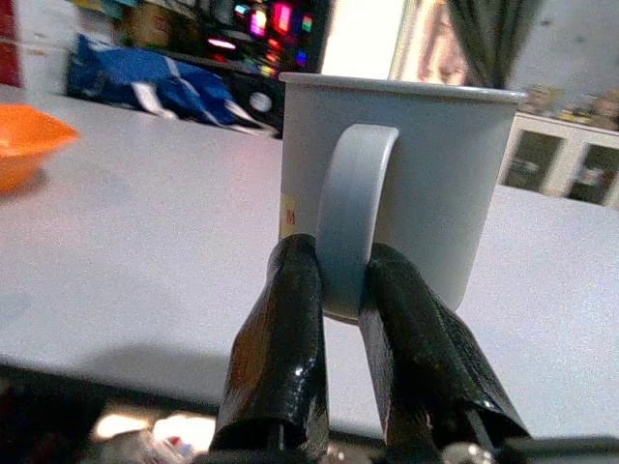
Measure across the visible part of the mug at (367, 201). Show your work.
Actual span ≈ 6.7 cm
Edges: (281, 194), (487, 211)
Span in pixels = √((487 - 281)² + (211 - 194)²) = 207 px
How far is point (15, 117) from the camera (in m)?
0.428
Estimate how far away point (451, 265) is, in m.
0.126
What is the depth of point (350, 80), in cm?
10.1
